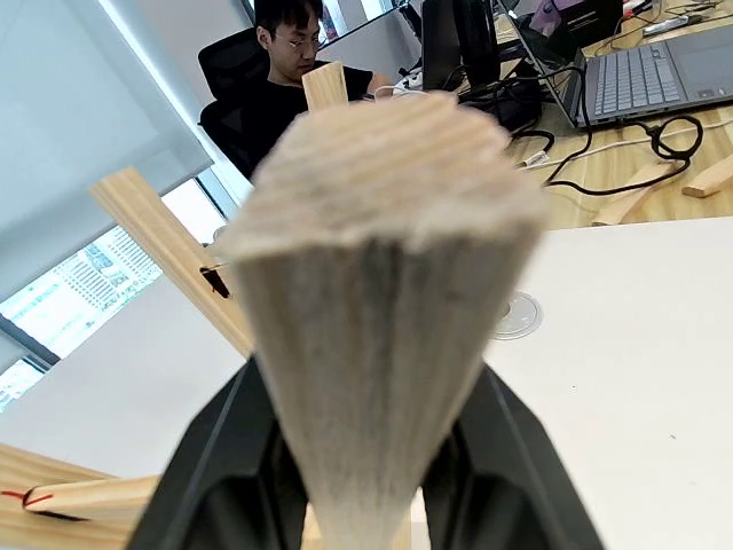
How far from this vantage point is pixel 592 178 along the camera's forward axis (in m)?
0.42

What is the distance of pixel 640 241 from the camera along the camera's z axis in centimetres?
30.8

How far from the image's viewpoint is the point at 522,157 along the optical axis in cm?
52.2

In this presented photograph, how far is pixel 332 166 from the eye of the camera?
50mm

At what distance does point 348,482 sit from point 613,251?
0.34 metres

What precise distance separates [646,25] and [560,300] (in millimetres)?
873

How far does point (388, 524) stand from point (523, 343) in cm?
23.4

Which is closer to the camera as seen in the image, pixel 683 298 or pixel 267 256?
pixel 267 256

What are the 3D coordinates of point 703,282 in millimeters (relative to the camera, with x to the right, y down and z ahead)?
(250, -9, 255)

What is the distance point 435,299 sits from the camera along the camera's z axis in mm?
46

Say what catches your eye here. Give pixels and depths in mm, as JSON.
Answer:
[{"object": "laptop", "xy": [665, 69], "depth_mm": 530}]

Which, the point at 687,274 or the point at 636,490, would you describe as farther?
the point at 687,274

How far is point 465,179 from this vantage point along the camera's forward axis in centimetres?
4.7

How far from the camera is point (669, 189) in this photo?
0.35 meters

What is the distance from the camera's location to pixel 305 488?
0.237 feet

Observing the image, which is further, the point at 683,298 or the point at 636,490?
the point at 683,298

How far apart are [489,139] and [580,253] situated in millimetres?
327

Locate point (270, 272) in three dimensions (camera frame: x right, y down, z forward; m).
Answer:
(-0.012, -0.003, 0.043)
